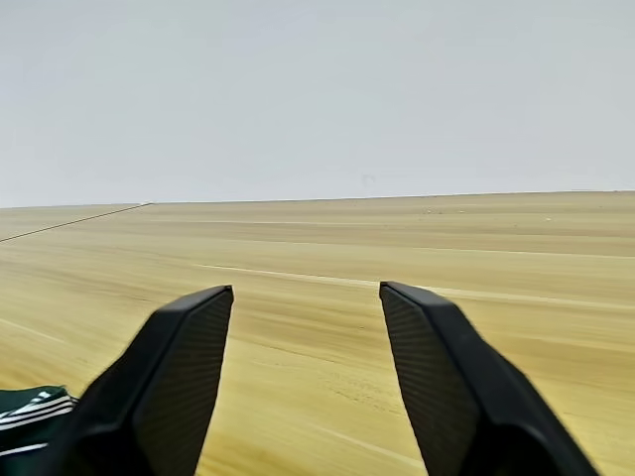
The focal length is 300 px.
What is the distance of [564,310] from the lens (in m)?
0.22

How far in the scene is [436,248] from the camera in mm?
348

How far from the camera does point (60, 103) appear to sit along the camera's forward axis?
0.71 meters

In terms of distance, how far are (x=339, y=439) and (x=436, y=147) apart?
48.1 centimetres

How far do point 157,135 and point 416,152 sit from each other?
0.55 meters

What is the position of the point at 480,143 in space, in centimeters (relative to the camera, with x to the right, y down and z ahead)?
(25.8, -17.8, 47.6)

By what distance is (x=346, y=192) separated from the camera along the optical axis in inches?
23.27

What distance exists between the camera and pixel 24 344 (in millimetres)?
262

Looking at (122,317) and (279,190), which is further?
(279,190)

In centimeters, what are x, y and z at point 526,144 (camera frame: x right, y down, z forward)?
(31.7, -17.0, 45.7)

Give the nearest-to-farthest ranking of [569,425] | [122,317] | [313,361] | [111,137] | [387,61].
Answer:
[569,425] < [313,361] < [122,317] < [387,61] < [111,137]

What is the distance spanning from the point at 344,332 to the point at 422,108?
416 millimetres

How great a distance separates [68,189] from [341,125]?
767 mm

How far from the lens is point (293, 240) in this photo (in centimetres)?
41.9

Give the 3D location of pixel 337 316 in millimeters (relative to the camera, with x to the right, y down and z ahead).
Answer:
(17, 50, 245)

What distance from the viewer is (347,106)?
520 millimetres

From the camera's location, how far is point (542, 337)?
0.650ft

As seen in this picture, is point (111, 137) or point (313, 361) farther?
point (111, 137)

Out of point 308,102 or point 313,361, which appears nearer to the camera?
point 313,361

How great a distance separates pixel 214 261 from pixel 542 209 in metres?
0.46

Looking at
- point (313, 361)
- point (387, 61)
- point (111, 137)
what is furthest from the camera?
point (111, 137)

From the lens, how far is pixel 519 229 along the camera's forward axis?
0.38m

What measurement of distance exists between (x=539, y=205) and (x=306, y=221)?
1.154 ft
